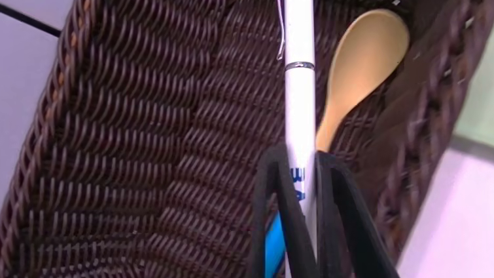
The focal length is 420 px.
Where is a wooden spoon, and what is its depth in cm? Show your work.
Pixel: (364, 61)
Edge pixels: (332, 61), (371, 93)
Size in the image = √((371 − 332)² + (93 − 61)²) = 50 px
Real size ≈ 3.0 cm
Depth = focal length × real size / size in the image = 420 × 3.0 / 50 = 25.2 cm
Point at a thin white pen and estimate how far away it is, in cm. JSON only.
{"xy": [298, 55], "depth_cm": 13.6}
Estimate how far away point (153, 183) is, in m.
0.296
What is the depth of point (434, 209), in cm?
25.4
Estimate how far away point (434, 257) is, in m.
0.252
